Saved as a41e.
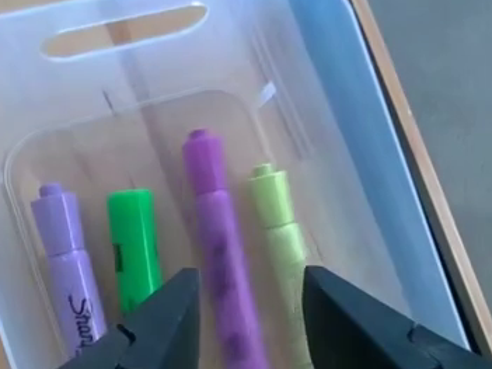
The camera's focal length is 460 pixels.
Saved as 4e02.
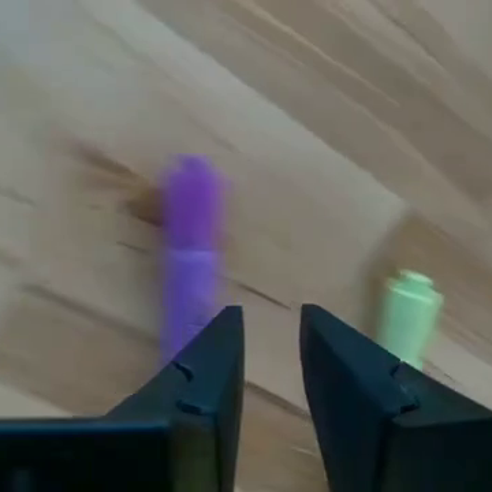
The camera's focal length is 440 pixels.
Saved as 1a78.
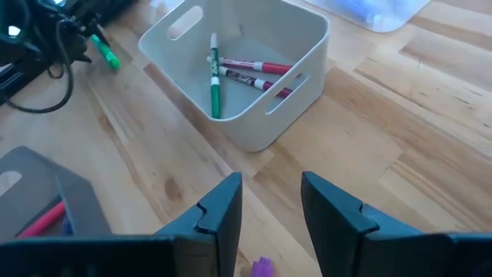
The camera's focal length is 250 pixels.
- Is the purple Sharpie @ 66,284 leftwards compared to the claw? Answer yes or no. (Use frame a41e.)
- yes
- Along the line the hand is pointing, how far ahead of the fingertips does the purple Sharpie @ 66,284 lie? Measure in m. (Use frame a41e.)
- 0.058 metres
